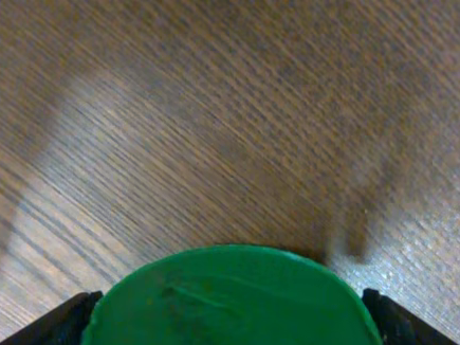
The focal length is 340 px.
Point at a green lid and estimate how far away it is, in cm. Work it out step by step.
Pixel: (227, 312)
Edge pixels: (93, 313), (367, 312)
Size in pixels = √((367 - 93)² + (313 - 312)²) = 274 px
Actual size ≈ 6.7 cm
Depth = focal length · actual size / size in pixels = 340 · 6.7 / 274 = 8.3 cm
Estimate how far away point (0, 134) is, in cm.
11.2
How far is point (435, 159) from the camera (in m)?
0.10
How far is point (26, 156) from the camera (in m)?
0.11
